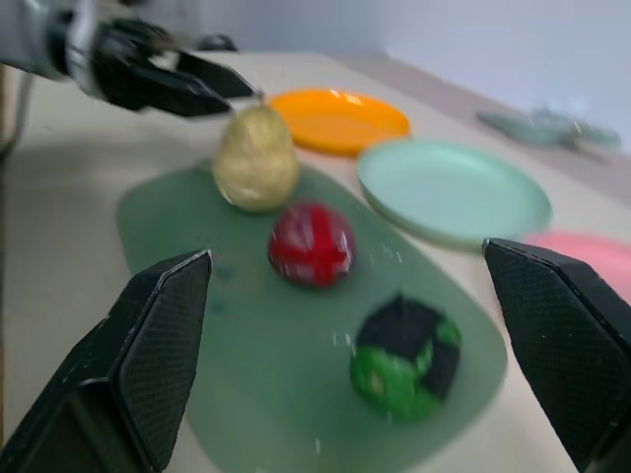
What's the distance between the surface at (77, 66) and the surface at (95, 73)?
1.3 centimetres
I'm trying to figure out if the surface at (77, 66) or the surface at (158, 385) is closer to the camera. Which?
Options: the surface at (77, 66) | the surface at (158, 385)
the surface at (158, 385)
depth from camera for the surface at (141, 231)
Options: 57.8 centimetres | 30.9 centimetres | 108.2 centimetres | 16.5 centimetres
30.9 centimetres
